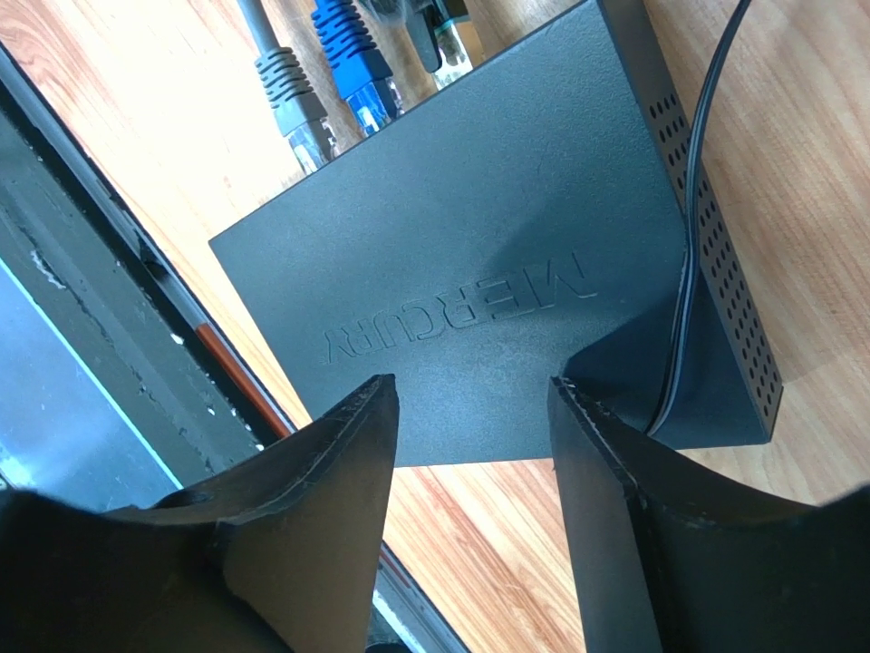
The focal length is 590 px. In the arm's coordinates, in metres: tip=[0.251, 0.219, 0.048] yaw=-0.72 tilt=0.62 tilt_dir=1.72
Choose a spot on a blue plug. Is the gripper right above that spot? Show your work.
Blue plug: at (361, 69)
Spot straight below the gripper: (500, 368)
Gap right in the picture ≈ -0.043 m
Gap up in the picture ≈ 0.072 m
Picture right, in the arm's axes = (cos(yaw), sin(yaw)) = (cos(-0.72), sin(-0.72)) = (0.752, -0.659)
Picture up, in the arm's axes = (-sin(yaw), cos(yaw)) = (0.659, 0.752)
Move = gap right × picture right + gap up × picture up = -0.043 × (0.752, -0.659) + 0.072 × (0.659, 0.752) = (0.015, 0.082) m
New position = tip + move = (0.251, 0.219) + (0.015, 0.082) = (0.266, 0.301) m
Distance to move = √(0.015² + 0.082²) = 0.083 m
Lined up (within 0.02 m)? 0.083 ≥ 0.02, so no
